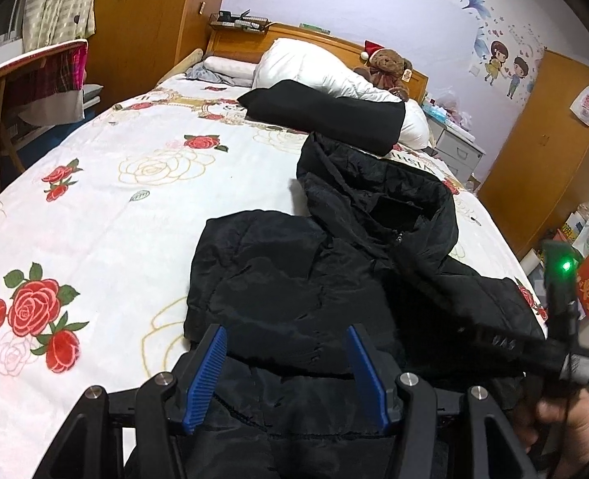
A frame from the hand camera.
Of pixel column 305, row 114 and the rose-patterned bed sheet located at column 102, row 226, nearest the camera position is the rose-patterned bed sheet located at column 102, row 226.
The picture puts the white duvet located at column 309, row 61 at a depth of 94.2 centimetres.
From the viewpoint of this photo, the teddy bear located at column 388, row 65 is 116.2 centimetres away.
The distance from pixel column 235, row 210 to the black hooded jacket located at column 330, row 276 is 19.6 centimetres.
